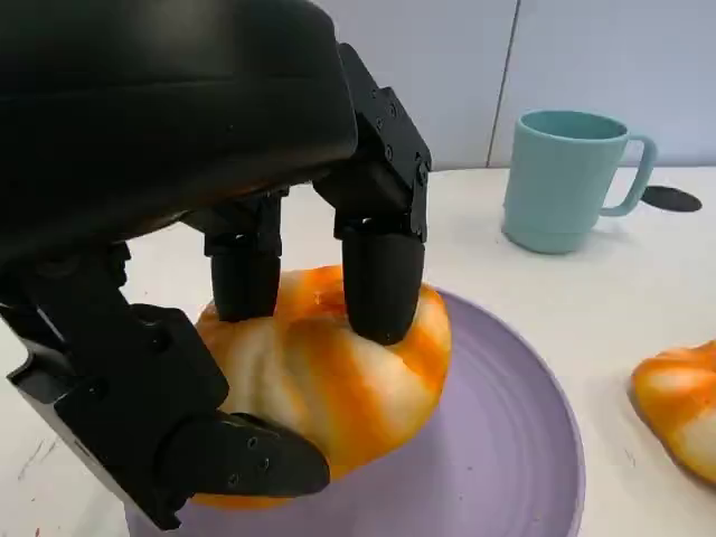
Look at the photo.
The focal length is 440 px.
in the picture how much farther away the point at <429, 233> is than the point at <553, 333> -> about 0.102m
Do you see a plate anywhere? -> yes
